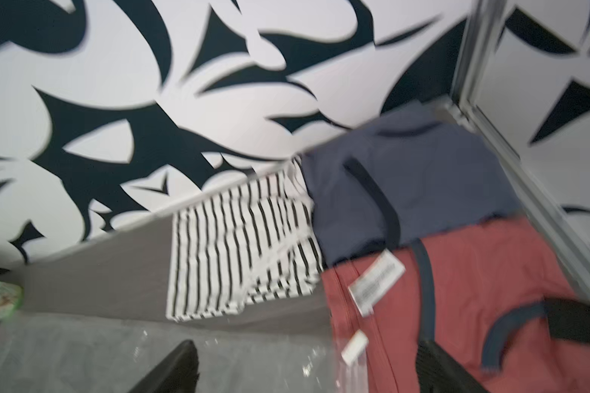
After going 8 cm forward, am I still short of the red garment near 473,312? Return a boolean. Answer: True
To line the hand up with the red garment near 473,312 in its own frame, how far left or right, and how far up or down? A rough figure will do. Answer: Right: 17 cm, then down: 13 cm
